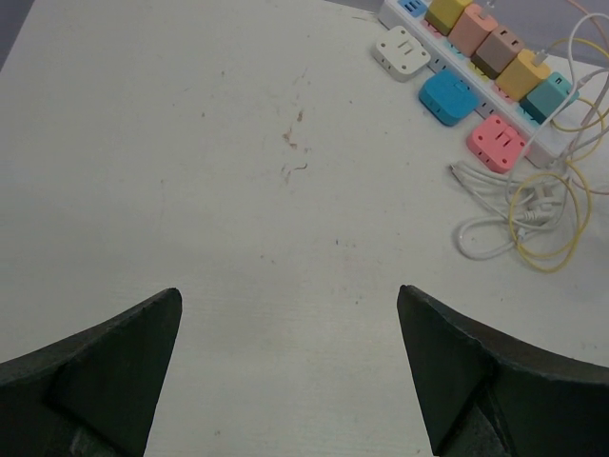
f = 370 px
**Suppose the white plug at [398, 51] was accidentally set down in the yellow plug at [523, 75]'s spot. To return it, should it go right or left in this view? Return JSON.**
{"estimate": "left"}

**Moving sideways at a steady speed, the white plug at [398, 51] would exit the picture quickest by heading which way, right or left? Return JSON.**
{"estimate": "right"}

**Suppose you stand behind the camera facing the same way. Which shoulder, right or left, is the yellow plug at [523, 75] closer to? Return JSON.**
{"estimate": "right"}

